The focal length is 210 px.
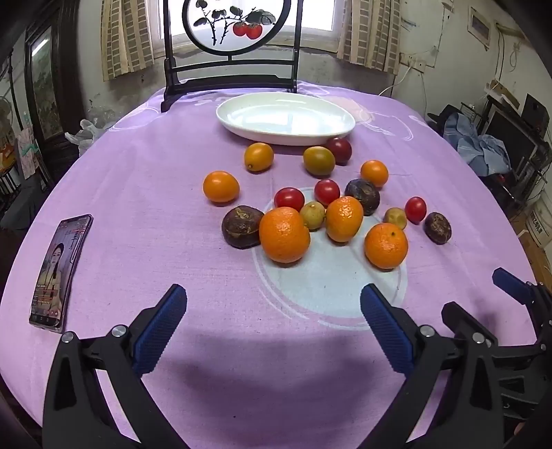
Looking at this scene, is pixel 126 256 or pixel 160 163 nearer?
pixel 126 256

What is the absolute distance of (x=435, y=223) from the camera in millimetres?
201

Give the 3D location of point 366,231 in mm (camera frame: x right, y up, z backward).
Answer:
(100, -4, -211)

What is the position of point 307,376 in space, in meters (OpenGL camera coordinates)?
(0.024, -0.105, -0.122)

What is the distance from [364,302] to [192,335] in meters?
0.12

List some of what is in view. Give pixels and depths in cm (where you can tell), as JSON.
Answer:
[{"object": "smartphone", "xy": [62, 273]}, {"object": "purple tablecloth", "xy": [165, 166], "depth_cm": 27.0}]

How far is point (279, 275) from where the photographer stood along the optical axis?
175 millimetres

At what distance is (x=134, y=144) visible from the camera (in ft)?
1.02

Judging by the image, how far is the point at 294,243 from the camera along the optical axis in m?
0.16

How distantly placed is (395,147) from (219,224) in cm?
35.9

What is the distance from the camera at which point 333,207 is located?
0.18 m

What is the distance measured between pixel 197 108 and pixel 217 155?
228 mm

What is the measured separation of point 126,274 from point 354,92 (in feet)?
2.43

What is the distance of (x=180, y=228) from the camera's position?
202mm

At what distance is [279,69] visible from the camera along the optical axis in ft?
2.99

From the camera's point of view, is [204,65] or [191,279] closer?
[191,279]

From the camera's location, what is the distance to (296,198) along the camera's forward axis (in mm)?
207

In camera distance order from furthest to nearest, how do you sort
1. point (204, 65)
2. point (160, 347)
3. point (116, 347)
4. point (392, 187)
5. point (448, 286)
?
point (204, 65), point (392, 187), point (448, 286), point (160, 347), point (116, 347)
